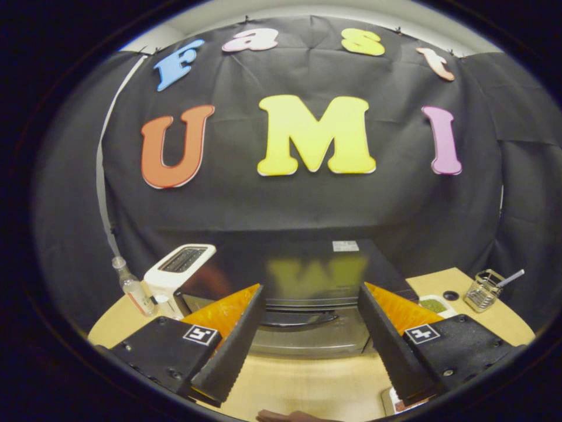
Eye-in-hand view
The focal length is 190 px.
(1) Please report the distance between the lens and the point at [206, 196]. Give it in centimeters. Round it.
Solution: 55cm
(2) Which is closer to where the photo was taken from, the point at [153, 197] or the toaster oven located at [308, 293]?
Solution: the toaster oven located at [308, 293]
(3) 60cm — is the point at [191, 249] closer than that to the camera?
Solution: yes
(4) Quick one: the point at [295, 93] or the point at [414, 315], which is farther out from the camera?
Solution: the point at [295, 93]
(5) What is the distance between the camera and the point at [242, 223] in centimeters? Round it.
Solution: 55cm
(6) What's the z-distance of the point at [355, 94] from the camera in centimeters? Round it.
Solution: 47cm
